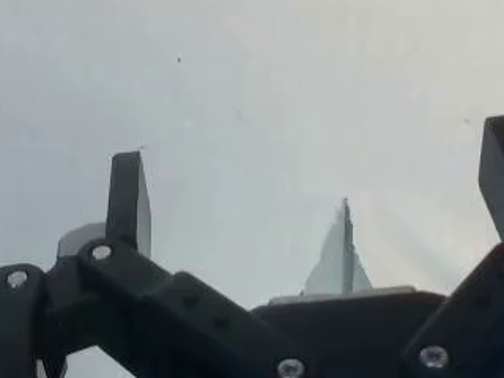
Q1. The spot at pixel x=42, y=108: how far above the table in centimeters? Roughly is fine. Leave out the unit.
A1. 0

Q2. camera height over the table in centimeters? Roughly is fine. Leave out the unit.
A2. 53

